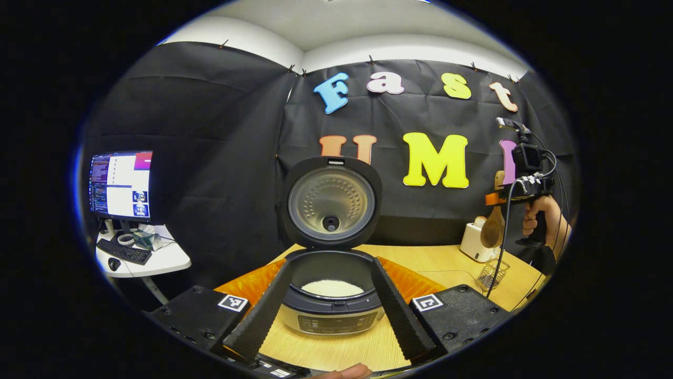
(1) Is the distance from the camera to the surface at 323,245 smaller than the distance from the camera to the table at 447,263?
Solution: yes
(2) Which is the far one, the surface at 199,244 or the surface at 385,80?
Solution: the surface at 385,80
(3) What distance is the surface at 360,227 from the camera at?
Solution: 38.4 cm
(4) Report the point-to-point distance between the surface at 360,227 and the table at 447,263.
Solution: 47.7 cm
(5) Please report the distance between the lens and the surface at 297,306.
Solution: 18.7 cm
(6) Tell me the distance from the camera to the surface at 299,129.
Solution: 98.0 cm
